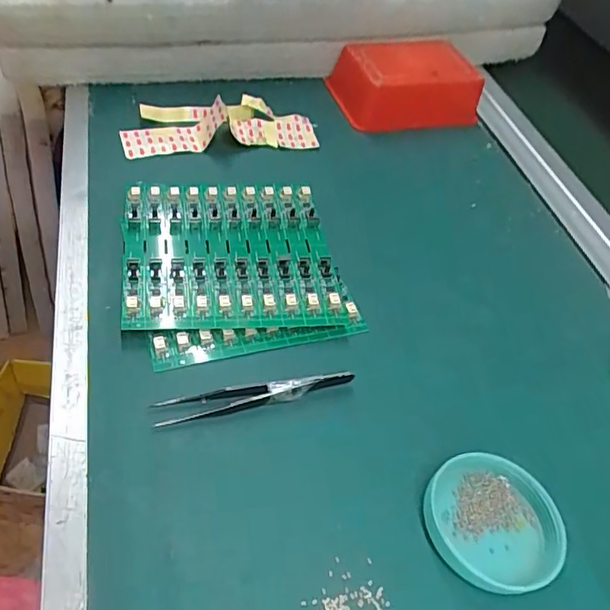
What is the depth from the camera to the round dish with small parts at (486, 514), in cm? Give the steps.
Opposite edges: (423, 521), (563, 522)
True span across the line of sight ≈ 7.1 cm
Span in the image = √((563 - 423)² + (522 - 521)²) = 140 px
Focal length ≈ 540 px
Depth = focal length × true span / span in the image = 540 × 7.1 / 140 = 27.4 cm
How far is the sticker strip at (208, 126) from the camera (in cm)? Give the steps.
Opposite edges: (119, 133), (310, 122)
True span across the line of sight ≈ 16.9 cm
Span in the image = √((310 - 119)² + (133 - 122)²) = 191 px
Depth = focal length × true span / span in the image = 540 × 16.9 / 191 = 47.8 cm
